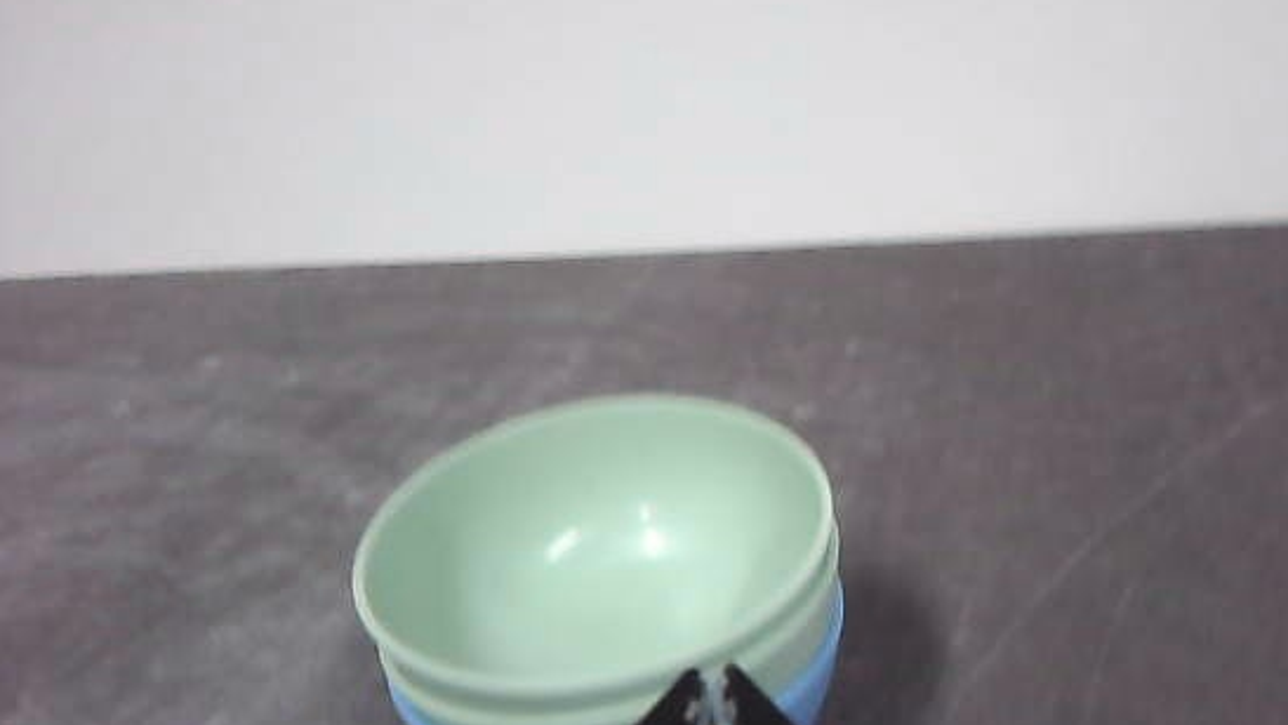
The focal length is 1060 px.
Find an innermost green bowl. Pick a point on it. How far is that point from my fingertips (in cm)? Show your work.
Where the fingertips would meet: pixel (712, 695), depth ≈ 13.4 cm
Innermost green bowl: pixel (596, 542), depth ≈ 38.6 cm
Ahead = object depth - fingertip depth = 38.6 - 13.4 = 25.2 cm
Right of the fingertips ≈ -4.2 cm
Down from the fingertips ≈ -0.7 cm
Straight-line distance = √(ahead² + right² + down²) = √(25.2² + (-4.2)² + (-0.7)²) = 25.6 cm
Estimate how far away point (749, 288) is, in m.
0.707
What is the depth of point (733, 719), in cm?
11.3
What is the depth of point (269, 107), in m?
0.791
